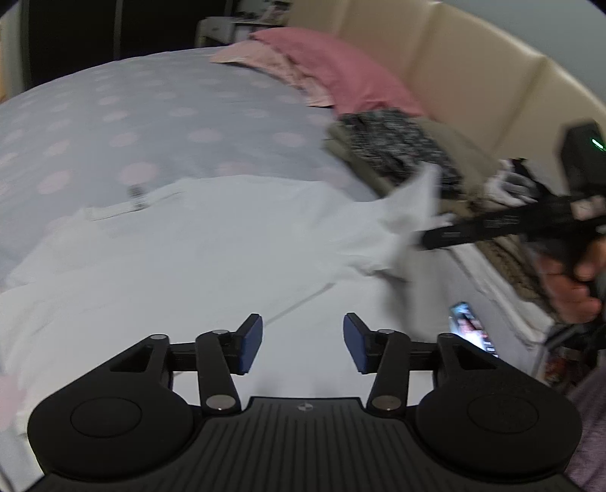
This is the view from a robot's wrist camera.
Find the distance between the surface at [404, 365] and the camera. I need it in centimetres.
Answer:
about 7.9 cm
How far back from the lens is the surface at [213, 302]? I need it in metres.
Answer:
about 0.303 m
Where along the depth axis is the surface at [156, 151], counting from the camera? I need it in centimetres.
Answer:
about 44.8 cm
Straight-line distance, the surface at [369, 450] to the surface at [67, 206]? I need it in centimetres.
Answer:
about 49.0 cm
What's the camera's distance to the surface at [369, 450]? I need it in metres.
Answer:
about 0.046 m
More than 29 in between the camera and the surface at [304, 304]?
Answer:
no
